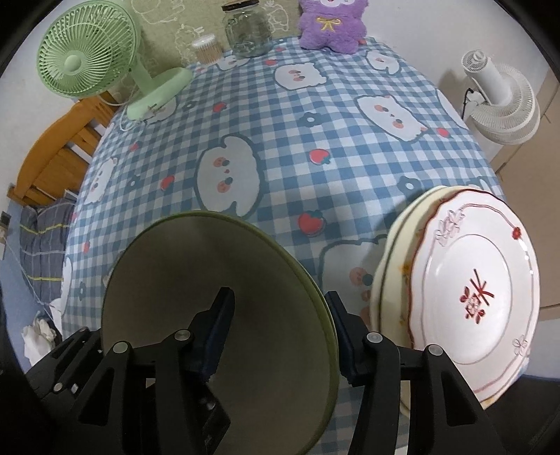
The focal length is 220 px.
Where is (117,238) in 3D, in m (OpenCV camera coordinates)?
(-0.217, -0.003, 0.231)

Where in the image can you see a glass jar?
[246,27]

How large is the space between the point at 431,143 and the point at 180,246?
292 mm

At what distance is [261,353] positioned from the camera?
116 millimetres

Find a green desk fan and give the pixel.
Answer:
(87, 59)

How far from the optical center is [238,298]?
0.123 metres

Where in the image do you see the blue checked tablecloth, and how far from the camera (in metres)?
[315, 116], 0.238 metres

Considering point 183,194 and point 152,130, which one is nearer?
point 183,194

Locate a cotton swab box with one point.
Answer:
(207, 48)

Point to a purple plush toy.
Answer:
[331, 25]

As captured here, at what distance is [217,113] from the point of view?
27.1 centimetres

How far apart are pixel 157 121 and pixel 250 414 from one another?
425 mm

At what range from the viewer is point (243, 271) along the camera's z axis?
113 mm

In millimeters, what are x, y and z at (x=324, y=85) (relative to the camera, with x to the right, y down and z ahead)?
(69, -233, 258)

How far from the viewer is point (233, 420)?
3.86 inches

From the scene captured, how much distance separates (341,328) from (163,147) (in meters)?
0.322

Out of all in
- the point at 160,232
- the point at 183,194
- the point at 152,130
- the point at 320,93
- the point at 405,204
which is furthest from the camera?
the point at 152,130

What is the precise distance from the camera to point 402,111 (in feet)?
0.736

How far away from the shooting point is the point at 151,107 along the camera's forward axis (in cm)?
31.1

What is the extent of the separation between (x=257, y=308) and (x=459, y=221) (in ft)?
0.545

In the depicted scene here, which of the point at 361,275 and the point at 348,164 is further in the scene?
the point at 348,164

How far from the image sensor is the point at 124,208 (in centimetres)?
24.5

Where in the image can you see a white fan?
(500, 94)
